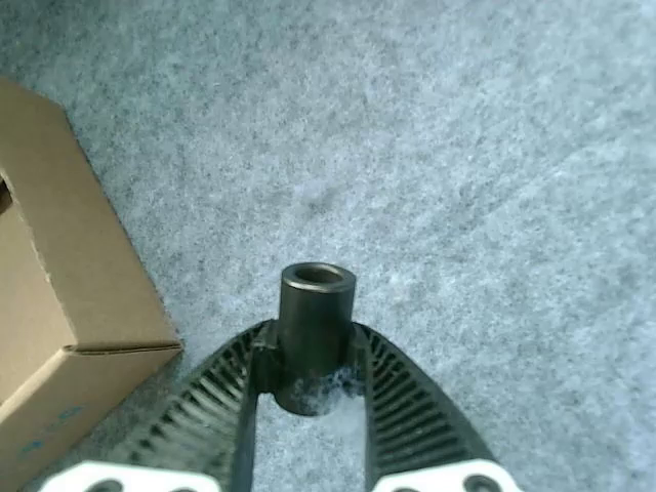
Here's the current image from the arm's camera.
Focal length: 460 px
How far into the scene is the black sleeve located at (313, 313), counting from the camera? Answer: About 10.6cm
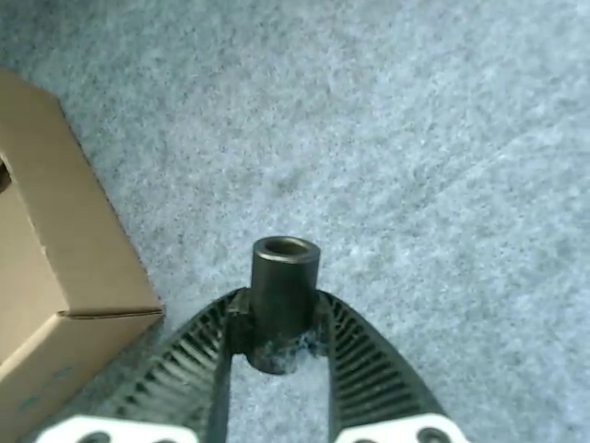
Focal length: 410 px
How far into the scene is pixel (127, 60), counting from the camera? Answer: About 21.8cm
